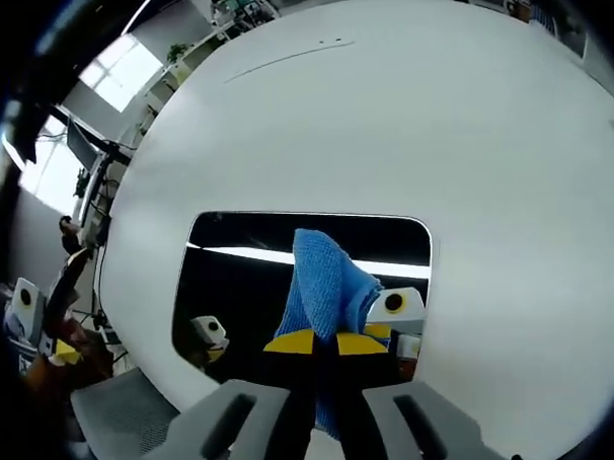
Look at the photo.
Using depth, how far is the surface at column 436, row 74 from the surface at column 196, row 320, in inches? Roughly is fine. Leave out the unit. 15
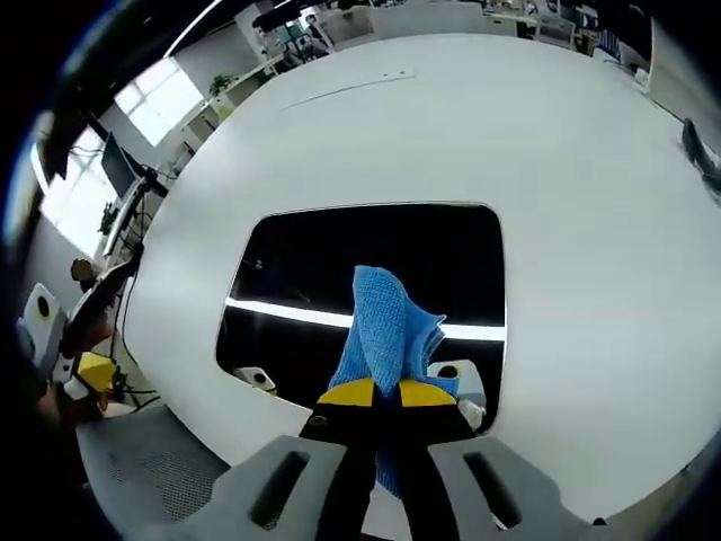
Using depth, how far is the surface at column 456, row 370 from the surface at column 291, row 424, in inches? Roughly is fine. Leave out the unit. 5
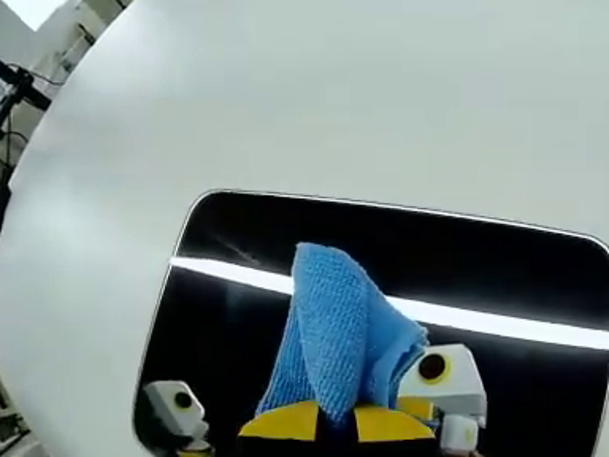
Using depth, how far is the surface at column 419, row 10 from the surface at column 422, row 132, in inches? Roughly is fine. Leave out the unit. 5
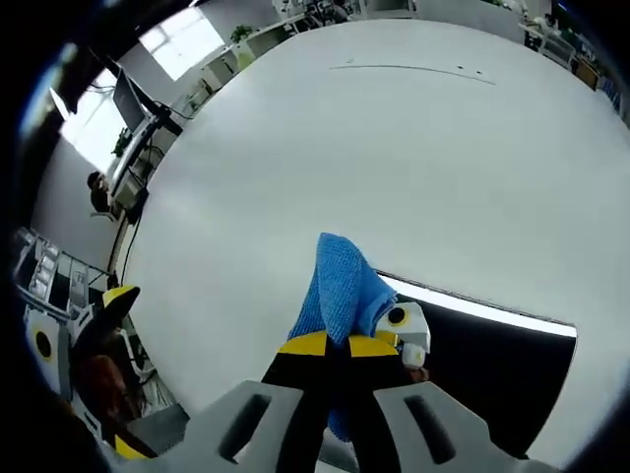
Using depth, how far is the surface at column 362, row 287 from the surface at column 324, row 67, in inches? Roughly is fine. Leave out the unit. 16
